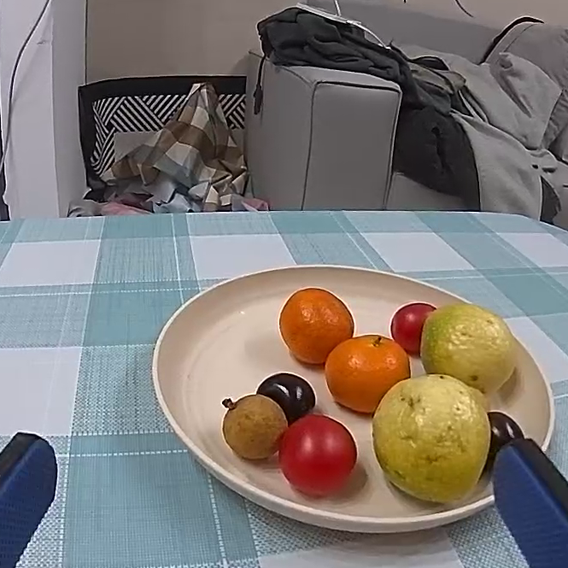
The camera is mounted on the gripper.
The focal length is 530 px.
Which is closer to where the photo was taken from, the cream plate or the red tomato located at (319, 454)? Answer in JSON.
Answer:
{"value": "red tomato"}
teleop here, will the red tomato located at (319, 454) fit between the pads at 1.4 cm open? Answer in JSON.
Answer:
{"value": false}
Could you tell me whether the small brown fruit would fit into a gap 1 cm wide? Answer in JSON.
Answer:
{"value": false}
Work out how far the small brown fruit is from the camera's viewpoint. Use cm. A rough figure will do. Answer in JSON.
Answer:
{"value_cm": 21}
